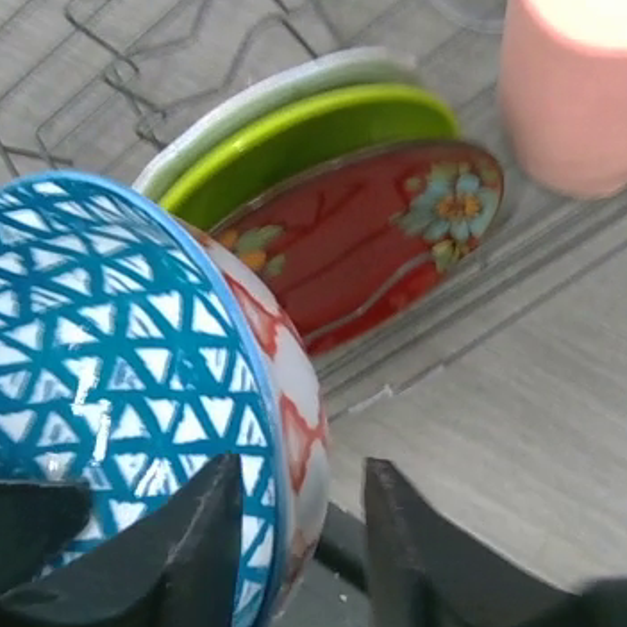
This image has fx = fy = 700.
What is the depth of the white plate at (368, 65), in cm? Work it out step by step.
Physical size ≈ 9.9 cm
Edge pixels: (144, 168), (399, 55)
Size in the image = √((399 − 144)² + (168 − 55)²) = 279 px
Depth = focal length × physical size ÷ size in the image = 700 × 9.9 ÷ 279 = 24.8 cm
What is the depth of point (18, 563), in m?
0.176
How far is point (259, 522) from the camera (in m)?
0.176
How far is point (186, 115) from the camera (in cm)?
38.7
